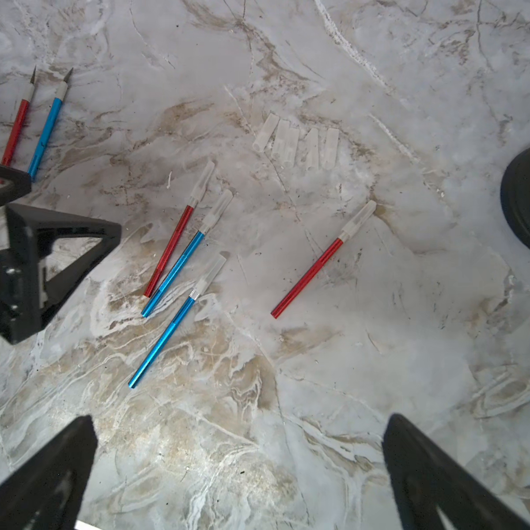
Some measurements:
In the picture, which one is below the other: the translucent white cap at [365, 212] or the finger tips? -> the finger tips
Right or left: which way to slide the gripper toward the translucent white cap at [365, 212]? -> right
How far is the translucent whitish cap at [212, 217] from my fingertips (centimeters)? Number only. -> 22.3
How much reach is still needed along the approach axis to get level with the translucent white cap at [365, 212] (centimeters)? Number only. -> 21.4
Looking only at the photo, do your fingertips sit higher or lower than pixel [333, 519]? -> higher
